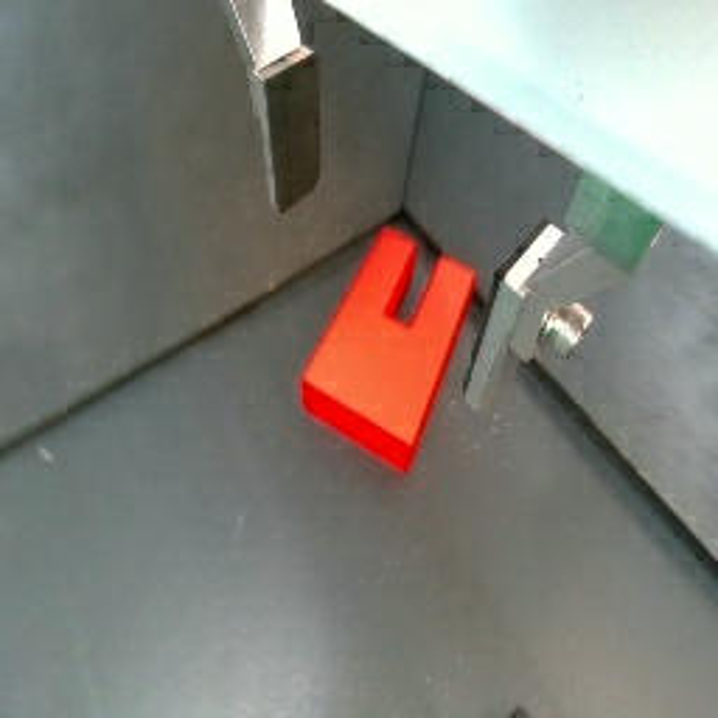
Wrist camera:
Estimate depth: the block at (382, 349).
In this image, the depth of the block at (382, 349) is roughly 23.6 cm.
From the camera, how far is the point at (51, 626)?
The z-distance from the camera to the point at (51, 626) is 19.0 cm.
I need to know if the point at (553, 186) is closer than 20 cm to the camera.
No
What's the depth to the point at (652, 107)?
Relative to the camera, the point at (652, 107) sits at a depth of 6.1 cm.
